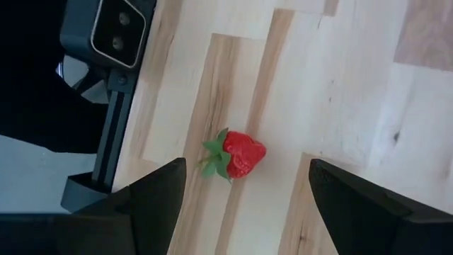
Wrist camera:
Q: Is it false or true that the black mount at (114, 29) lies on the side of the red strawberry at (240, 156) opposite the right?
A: true
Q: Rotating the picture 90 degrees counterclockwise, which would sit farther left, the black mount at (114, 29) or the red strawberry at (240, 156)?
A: the black mount
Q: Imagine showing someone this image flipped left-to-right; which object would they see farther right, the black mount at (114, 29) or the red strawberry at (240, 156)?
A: the black mount
